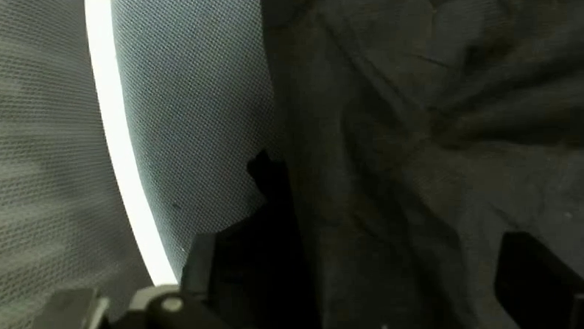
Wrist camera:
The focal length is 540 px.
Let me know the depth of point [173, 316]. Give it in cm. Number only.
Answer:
10.9
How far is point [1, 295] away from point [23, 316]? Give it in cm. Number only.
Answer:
1.1
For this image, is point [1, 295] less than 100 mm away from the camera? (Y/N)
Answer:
N
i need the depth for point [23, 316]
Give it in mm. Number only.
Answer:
174
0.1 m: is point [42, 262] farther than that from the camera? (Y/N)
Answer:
Y
